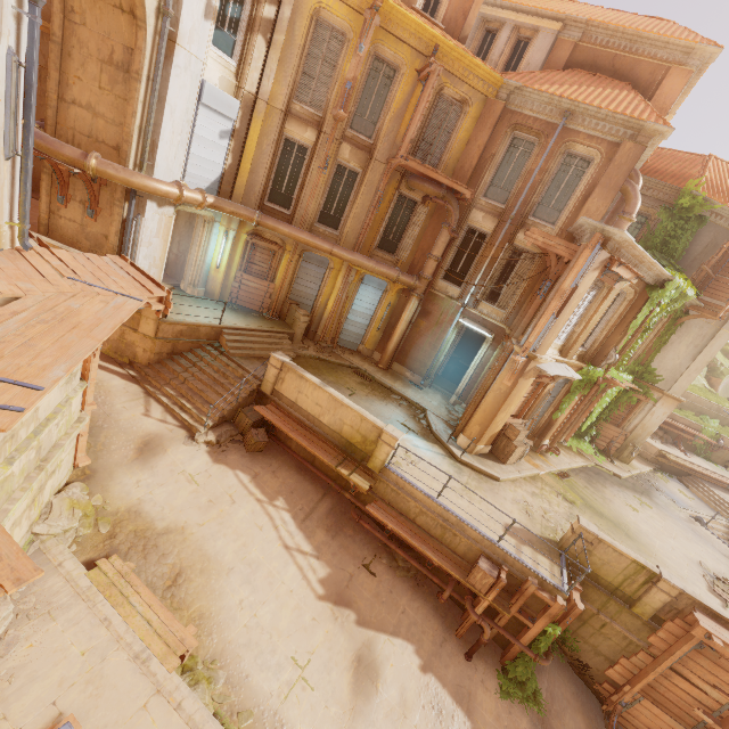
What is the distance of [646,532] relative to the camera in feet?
48.9

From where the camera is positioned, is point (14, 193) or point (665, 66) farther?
point (665, 66)

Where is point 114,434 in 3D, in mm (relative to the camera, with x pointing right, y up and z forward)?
(-7245, -2030, 10562)

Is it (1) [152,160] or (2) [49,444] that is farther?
(1) [152,160]

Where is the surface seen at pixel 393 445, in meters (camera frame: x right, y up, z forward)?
(0.90, -2.51, 11.24)

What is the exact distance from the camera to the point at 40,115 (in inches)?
709

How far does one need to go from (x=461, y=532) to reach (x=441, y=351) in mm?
8881

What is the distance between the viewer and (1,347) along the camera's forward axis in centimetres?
503

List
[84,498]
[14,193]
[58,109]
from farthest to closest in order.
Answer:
1. [58,109]
2. [84,498]
3. [14,193]

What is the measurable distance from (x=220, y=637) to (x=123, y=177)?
12552 mm

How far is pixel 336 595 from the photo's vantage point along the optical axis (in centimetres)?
1019

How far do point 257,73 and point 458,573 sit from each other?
17676 mm

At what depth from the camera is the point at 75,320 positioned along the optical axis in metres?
6.29

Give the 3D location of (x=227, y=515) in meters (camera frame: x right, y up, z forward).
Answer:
(-3.89, -4.28, 10.34)

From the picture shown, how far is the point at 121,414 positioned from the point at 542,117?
730 inches

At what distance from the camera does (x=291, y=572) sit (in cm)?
1007

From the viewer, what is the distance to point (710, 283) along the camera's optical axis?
57.4 feet

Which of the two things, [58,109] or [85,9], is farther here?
[58,109]

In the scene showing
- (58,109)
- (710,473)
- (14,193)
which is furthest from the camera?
(710,473)

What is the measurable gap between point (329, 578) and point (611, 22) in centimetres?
2326

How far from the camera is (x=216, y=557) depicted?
938cm

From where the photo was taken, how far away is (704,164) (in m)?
17.4

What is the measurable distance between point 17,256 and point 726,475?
35670 mm
